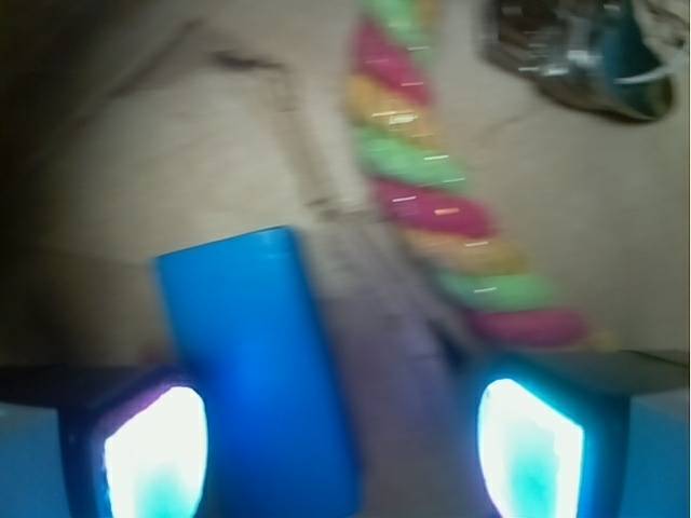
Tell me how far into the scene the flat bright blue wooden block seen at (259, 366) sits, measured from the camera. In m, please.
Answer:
0.075m
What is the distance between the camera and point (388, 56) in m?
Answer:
0.078m
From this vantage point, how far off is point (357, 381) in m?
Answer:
0.086m
